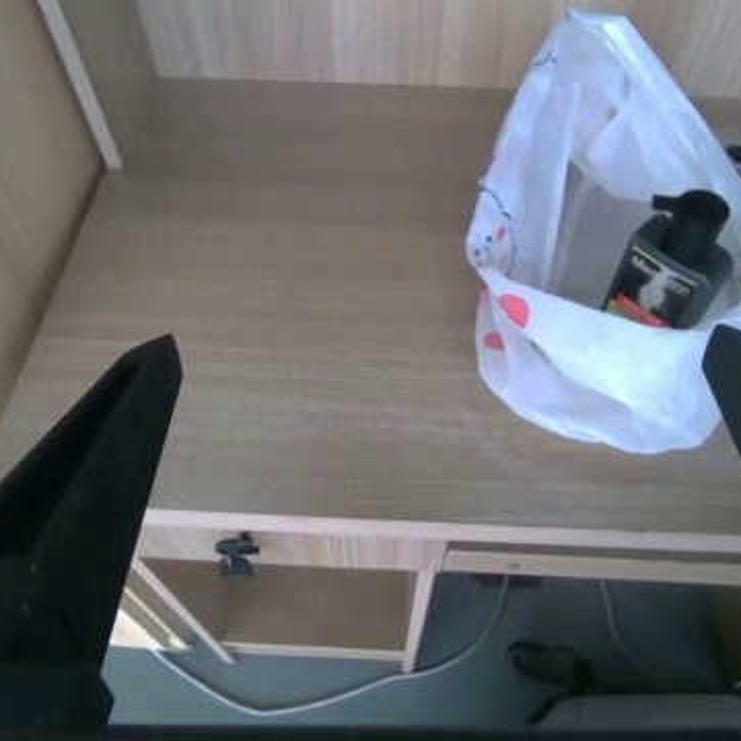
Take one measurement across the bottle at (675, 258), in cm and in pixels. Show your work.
True span ≈ 6.2 cm
Edges: (633, 239), (724, 281)
Span in pixels = √((724 - 633)² + (281 - 239)²) = 100 px
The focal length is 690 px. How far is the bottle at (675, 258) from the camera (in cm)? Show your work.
Distance from the camera = focal length × true span / span in pixels = 690 × 6.2 / 100 = 42.8 cm
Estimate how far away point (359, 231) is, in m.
0.577
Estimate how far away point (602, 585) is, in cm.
111.6
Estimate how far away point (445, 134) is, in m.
0.653
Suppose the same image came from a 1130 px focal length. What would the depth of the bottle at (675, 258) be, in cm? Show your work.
Distance from the camera = focal length × true span / span in pixels = 1130 × 6.2 / 100 = 70.1 cm
